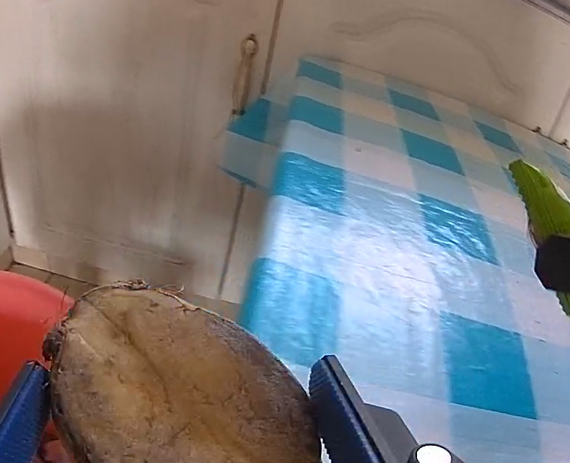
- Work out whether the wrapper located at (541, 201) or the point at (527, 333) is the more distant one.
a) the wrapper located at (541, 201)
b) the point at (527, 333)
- b
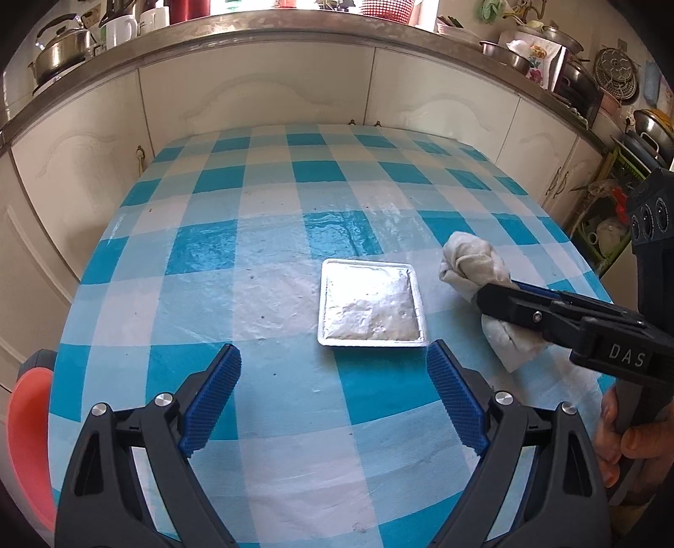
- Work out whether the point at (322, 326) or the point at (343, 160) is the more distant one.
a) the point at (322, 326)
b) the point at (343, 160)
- b
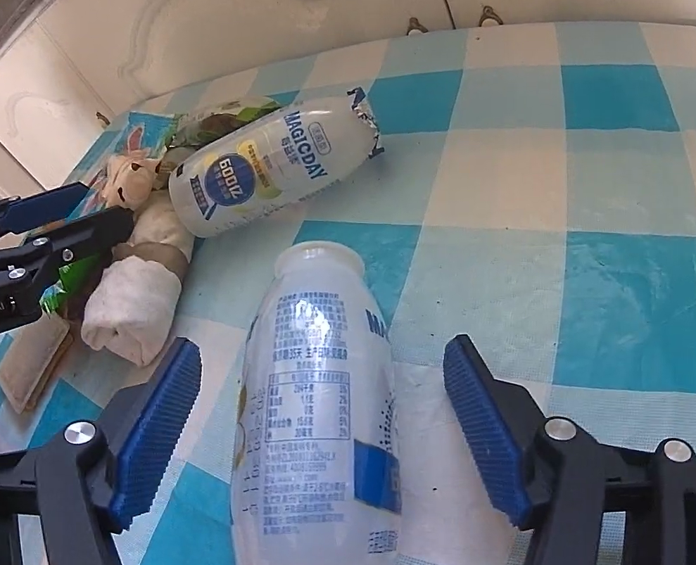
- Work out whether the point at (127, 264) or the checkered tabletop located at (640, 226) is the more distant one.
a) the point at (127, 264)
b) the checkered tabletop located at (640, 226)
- a
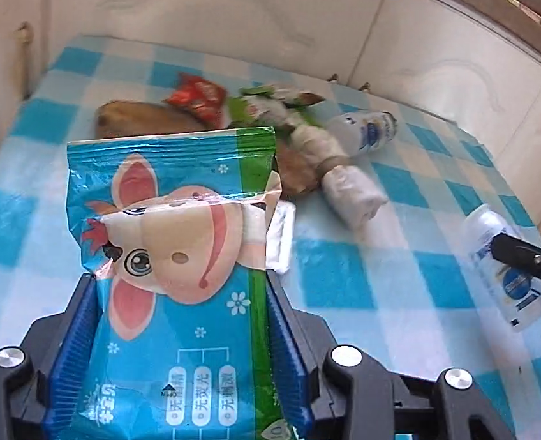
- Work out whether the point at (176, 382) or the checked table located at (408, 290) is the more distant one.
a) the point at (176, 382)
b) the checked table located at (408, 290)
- b
